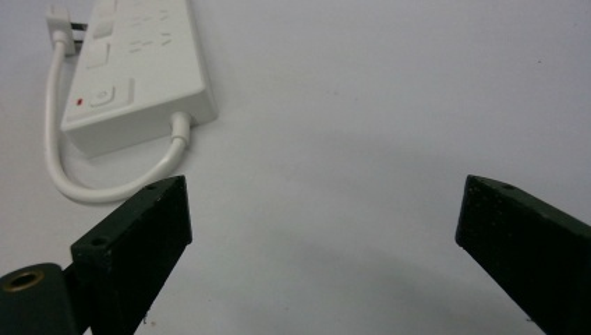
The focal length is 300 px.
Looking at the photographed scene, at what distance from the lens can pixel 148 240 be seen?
0.072 m

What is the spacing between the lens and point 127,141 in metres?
0.188

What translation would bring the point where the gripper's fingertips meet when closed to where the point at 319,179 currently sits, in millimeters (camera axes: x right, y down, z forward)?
(4, 0, 49)

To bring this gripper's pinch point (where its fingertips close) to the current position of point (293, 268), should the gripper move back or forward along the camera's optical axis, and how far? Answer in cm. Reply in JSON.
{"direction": "forward", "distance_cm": 2.1}

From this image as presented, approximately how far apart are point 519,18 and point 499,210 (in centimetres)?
23.6

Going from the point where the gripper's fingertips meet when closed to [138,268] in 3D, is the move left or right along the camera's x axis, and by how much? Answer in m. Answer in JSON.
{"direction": "left", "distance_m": 0.044}

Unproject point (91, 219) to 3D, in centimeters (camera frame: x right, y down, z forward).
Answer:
(-10.8, 2.8, 16.0)

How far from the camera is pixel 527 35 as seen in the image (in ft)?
0.724

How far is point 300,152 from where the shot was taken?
17.4 cm

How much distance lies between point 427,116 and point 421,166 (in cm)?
3.9

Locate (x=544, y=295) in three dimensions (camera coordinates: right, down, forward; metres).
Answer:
(0.057, 0.029, 0.068)

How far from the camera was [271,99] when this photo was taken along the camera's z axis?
206mm

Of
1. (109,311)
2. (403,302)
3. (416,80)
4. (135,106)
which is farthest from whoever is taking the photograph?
(416,80)

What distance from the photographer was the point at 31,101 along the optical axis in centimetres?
23.6

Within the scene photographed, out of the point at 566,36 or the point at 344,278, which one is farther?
the point at 566,36

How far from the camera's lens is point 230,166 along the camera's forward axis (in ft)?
0.568

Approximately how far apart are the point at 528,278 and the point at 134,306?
91 millimetres

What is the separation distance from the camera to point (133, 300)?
0.065 metres

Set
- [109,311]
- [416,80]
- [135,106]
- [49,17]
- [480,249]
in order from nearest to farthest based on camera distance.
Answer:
[109,311] < [480,249] < [135,106] < [416,80] < [49,17]

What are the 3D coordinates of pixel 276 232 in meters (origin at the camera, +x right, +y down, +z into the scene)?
(-0.009, 0.031, 0.145)

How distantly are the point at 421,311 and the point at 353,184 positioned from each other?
0.064 metres

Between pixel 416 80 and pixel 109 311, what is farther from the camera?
pixel 416 80

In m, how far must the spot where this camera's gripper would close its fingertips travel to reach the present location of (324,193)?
0.044

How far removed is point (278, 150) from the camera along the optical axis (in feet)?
0.581

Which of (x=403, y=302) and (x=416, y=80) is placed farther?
(x=416, y=80)

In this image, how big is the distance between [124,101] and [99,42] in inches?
3.69
